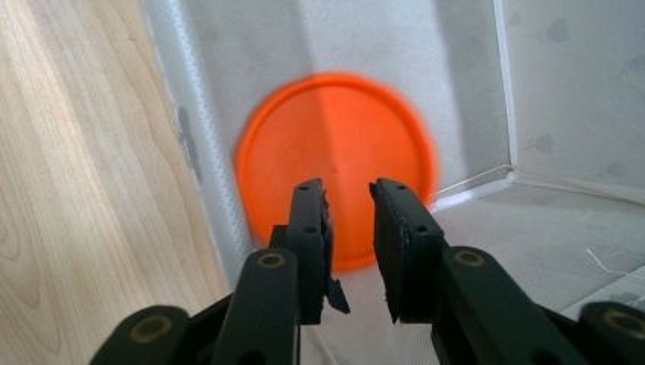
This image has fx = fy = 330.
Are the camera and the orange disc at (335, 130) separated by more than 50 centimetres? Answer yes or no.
No
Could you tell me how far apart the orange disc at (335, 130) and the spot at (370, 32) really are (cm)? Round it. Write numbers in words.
Nine centimetres
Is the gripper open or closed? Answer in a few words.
Partly open.
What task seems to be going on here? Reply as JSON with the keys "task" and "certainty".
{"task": "picking up an item from a container or placing it there", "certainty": "moderate"}
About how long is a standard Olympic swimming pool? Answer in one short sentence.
It is 50 metres long.
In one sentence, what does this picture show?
A black two-fingered gripper is above a round orange object lying in a pale fabric-like container, with a light wood-grain surface to the left.
